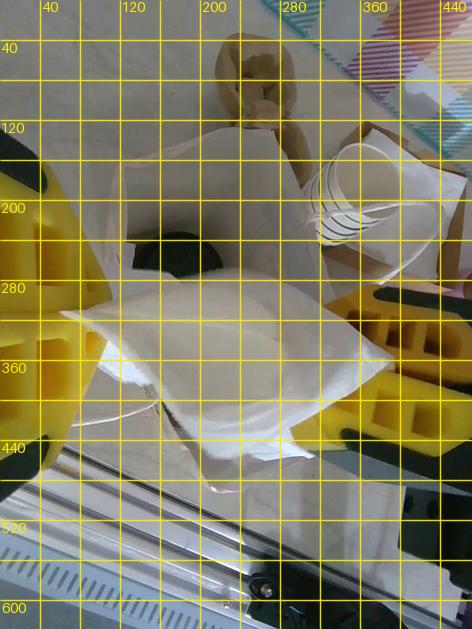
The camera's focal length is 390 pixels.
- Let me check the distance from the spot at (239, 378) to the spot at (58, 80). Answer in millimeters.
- 565 mm.
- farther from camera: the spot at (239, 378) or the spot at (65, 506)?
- The spot at (65, 506).
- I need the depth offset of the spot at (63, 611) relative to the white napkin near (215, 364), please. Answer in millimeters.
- 339 mm.
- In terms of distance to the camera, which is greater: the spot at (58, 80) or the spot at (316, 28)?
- The spot at (316, 28).
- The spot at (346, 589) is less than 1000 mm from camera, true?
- Yes.
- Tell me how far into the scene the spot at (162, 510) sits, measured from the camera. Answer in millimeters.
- 457 mm.
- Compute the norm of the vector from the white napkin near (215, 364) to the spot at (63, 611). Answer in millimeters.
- 494 mm.
